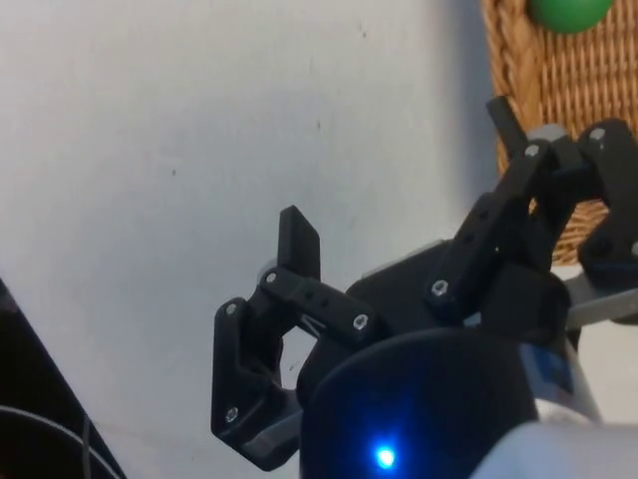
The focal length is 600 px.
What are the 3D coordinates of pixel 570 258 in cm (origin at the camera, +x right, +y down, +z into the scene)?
(16.1, 0.6, 39.4)

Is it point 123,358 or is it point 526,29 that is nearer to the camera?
point 526,29

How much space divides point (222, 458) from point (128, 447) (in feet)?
0.34

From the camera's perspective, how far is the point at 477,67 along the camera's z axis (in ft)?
1.26

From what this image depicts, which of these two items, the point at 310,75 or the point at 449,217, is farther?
the point at 449,217

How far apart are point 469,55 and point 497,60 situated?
0.06m

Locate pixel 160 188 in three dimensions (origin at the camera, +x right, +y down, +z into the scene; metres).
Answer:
(-0.120, -0.047, 0.456)

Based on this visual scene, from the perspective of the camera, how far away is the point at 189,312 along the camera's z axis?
53.4cm

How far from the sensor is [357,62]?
38.6 centimetres

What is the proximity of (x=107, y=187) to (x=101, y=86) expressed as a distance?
8.1 cm

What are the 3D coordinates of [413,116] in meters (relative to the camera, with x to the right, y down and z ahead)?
(0.062, -0.090, 0.406)

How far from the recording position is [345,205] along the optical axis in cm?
45.3

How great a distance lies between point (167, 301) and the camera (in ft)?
1.73

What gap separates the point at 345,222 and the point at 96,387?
0.32 metres

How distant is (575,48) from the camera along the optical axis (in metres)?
0.36

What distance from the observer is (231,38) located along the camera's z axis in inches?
15.08

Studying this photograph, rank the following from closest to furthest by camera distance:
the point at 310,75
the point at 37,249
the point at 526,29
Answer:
the point at 526,29
the point at 310,75
the point at 37,249

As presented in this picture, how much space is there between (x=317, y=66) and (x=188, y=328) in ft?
0.89

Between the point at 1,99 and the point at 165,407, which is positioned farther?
the point at 165,407

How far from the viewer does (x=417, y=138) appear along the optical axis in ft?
1.36

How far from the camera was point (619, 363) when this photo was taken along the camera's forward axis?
0.53m

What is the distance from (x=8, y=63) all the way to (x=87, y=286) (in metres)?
0.20

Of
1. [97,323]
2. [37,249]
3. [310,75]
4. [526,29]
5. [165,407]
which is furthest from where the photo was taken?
[165,407]
